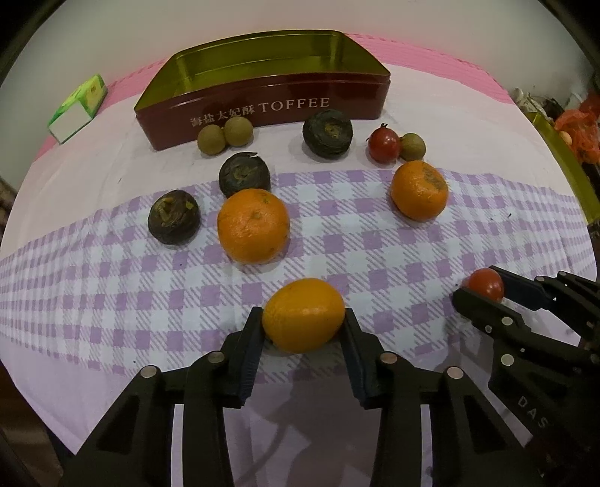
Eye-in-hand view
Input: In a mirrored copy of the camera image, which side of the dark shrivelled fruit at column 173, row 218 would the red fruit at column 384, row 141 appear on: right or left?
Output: left
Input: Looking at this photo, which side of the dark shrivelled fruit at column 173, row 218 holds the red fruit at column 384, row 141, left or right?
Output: right
